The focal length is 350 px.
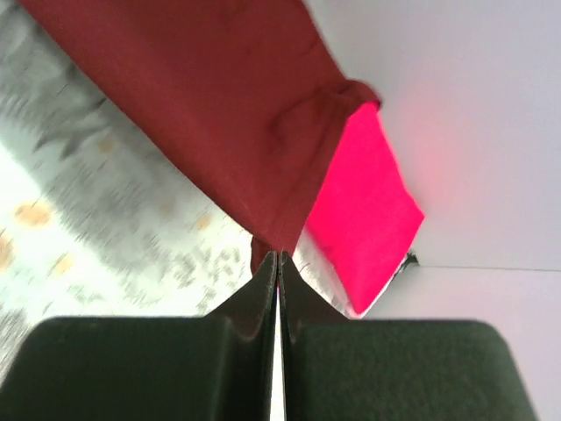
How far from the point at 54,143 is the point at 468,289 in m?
0.571

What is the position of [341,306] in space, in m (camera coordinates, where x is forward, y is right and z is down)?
(0.487, 0.086, 0.130)

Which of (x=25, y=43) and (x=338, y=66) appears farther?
(x=338, y=66)

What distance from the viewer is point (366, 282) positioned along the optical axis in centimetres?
45.2

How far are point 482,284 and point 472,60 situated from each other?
327mm

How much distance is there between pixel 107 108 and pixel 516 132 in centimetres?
47.0

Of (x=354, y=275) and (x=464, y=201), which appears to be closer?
(x=354, y=275)

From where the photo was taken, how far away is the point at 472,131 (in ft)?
1.515

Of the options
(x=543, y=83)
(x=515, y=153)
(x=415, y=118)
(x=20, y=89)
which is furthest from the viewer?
(x=415, y=118)

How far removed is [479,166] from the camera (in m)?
0.480

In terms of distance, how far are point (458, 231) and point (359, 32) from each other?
0.344 metres

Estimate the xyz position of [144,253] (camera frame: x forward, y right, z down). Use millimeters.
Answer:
(320, -127, 37)

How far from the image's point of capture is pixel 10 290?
10.03 inches

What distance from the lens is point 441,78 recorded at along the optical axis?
45.4 centimetres

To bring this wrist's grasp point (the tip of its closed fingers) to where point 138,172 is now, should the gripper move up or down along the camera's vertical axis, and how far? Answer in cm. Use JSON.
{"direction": "up", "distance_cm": 5.9}

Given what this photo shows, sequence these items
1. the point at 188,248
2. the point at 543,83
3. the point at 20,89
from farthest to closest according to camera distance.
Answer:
the point at 543,83 > the point at 188,248 > the point at 20,89

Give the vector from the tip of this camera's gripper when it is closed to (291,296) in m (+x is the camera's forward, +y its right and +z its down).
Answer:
(-0.055, 0.004, 0.003)

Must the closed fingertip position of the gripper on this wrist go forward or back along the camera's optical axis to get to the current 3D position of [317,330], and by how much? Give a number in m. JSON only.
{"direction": "back", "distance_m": 0.116}

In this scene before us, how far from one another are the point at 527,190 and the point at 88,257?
0.525 m

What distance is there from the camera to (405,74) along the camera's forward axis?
1.575 ft

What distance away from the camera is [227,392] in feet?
0.124

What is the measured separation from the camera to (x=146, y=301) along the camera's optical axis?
1.044 feet

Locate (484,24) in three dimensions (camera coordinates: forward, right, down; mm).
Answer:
(395, 236, -220)

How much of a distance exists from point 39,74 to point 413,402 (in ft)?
1.147

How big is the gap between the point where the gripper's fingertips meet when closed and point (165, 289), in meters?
0.218

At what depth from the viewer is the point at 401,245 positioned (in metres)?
0.506

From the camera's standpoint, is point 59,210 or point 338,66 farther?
point 338,66
